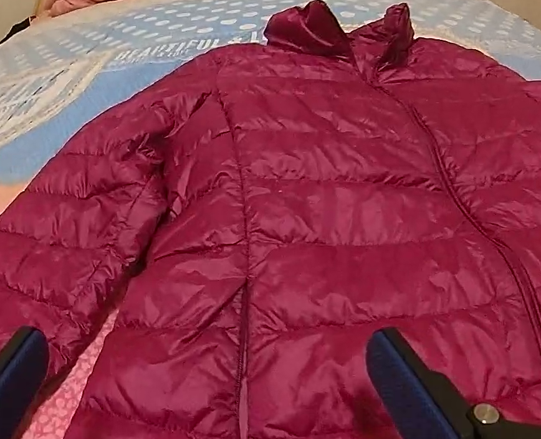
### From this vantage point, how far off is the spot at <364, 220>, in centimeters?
19.9 cm

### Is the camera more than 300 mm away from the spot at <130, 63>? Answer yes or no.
yes

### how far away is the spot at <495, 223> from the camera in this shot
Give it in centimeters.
20.3 cm

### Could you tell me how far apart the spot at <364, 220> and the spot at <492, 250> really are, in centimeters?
7.3 cm

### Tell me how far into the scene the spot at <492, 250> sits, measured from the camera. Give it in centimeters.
18.0 cm

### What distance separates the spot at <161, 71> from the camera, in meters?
0.449 m

